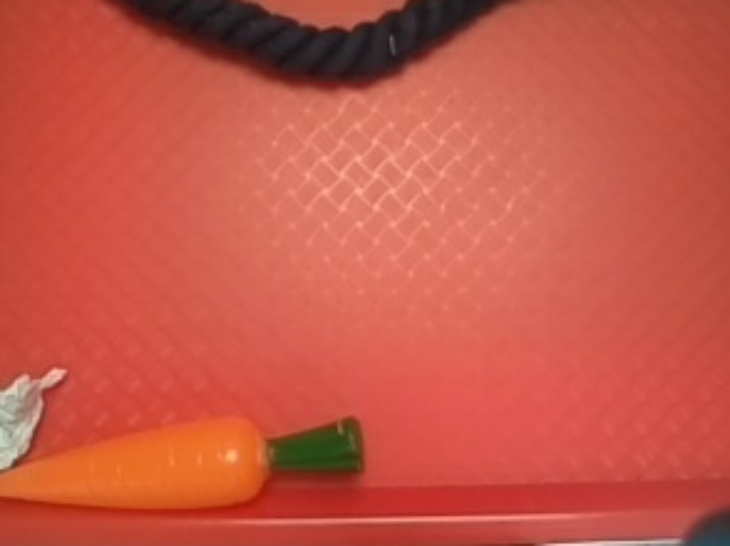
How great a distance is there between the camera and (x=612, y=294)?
28.5 cm

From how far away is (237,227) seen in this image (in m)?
0.285

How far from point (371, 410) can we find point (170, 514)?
0.247 feet

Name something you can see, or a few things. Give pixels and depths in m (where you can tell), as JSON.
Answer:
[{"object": "red tray", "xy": [664, 304], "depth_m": 0.285}, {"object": "orange carrot", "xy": [155, 465], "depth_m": 0.258}, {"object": "dark blue rope", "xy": [408, 28]}]

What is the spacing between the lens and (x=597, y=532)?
0.870 feet

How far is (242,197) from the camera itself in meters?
0.287

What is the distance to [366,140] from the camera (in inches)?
11.41

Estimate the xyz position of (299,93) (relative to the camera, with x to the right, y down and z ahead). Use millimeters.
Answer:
(-23, -63, 292)

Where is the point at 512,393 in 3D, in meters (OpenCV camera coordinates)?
(0.051, 0.041, 0.280)

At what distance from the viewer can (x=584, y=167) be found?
29.0cm

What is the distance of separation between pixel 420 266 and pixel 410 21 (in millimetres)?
84

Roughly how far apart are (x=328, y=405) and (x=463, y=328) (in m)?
0.053

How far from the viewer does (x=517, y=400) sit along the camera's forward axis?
27.9 cm

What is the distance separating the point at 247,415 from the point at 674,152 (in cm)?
17.6

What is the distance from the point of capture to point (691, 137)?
0.293 meters
